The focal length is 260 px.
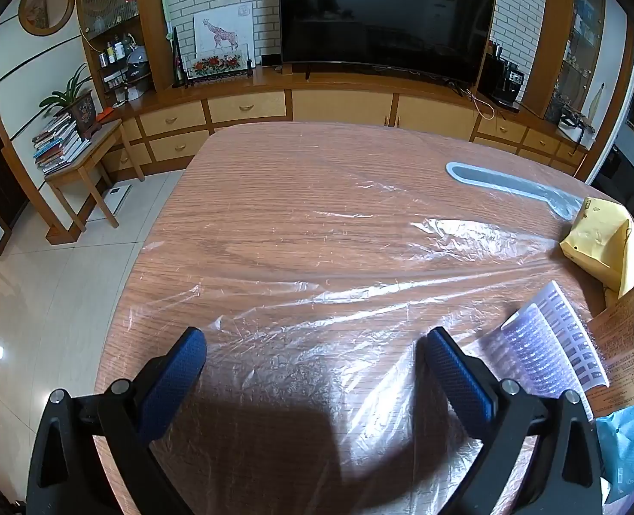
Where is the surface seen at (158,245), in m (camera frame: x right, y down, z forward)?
(-0.097, -0.008, 0.141)

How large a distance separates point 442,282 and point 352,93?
54.48 inches

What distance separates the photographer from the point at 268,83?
3.784 ft

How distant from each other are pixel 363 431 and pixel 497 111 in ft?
6.099

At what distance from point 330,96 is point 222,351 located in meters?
1.418

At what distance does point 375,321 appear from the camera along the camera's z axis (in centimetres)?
11.7

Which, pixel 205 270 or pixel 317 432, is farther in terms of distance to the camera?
pixel 205 270

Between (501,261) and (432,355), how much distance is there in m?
0.087

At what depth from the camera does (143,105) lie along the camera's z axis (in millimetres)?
1167

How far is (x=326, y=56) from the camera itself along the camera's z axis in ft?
3.777

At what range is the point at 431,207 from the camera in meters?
0.162

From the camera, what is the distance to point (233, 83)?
1194mm

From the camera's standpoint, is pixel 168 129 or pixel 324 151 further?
pixel 168 129

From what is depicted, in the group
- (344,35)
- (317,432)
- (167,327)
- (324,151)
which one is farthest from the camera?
(344,35)

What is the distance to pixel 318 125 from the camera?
0.226 metres

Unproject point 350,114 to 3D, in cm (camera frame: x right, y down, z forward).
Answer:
(18.5, -78.8, 129.8)

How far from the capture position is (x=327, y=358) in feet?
0.352
